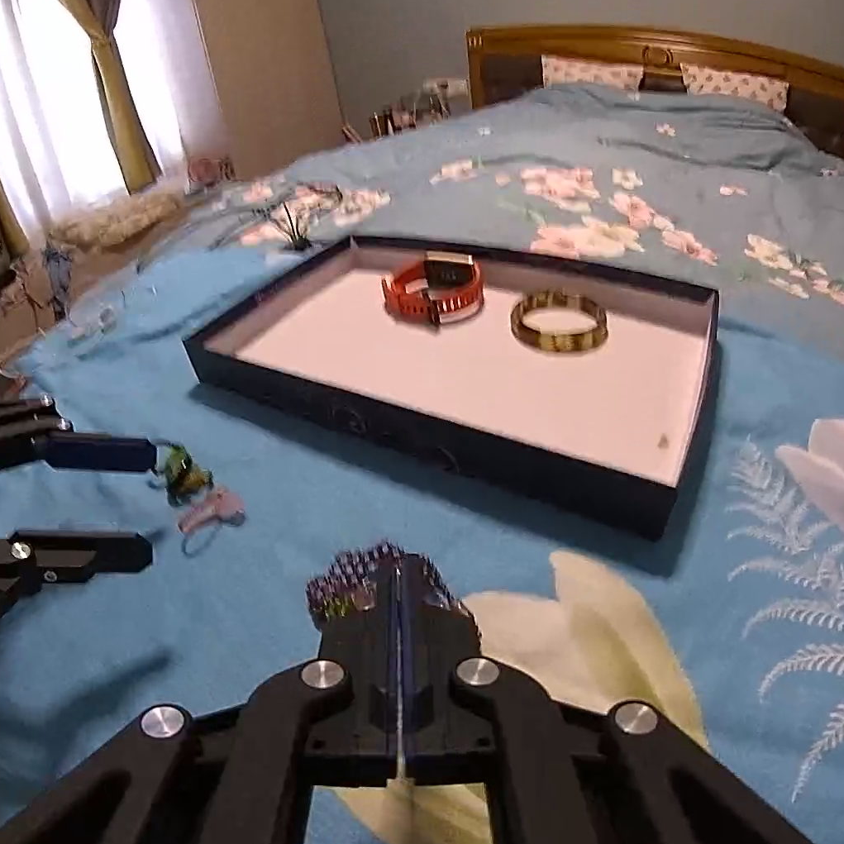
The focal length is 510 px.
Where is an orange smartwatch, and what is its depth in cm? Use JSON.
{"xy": [423, 301], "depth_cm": 31.9}
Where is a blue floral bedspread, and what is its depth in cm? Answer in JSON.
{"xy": [712, 193], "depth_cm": 76.5}
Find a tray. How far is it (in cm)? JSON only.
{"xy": [593, 435], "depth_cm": 23.1}
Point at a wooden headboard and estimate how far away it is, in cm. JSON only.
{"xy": [520, 47], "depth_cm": 168.1}
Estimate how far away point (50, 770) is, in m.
0.140
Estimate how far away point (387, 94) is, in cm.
231.4
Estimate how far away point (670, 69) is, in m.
1.346
